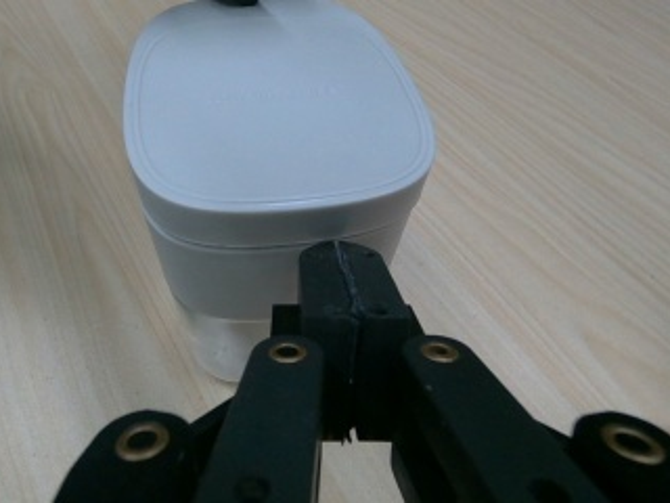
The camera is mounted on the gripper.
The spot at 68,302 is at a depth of 20 centimeters.
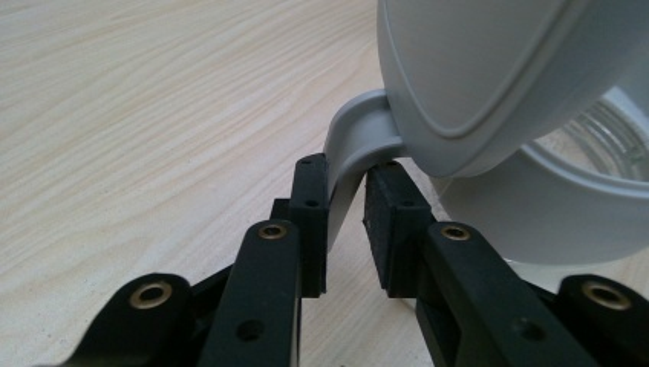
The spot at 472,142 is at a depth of 7 centimeters.
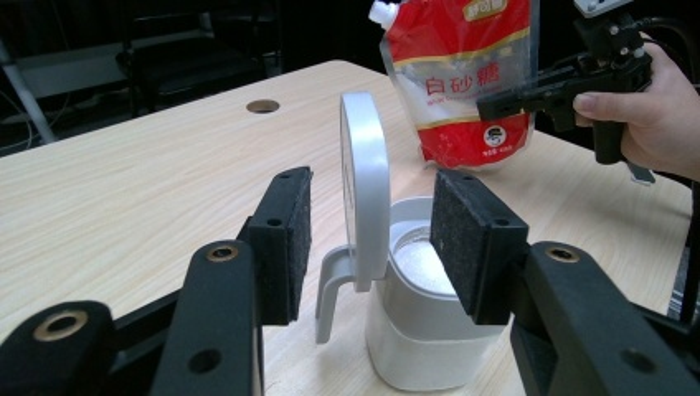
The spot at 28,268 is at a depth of 29 centimeters.
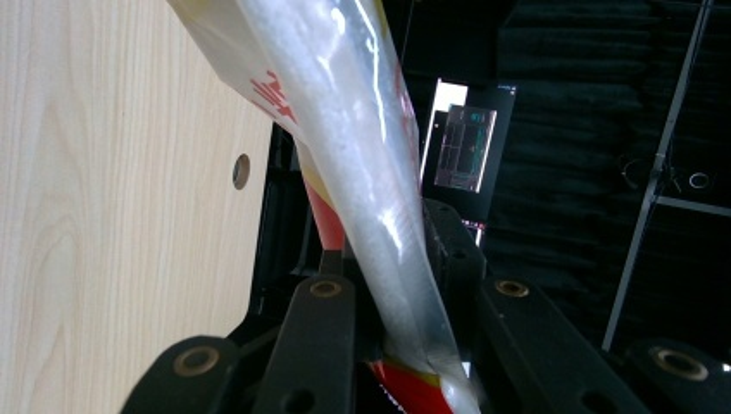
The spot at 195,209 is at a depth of 41 centimeters.
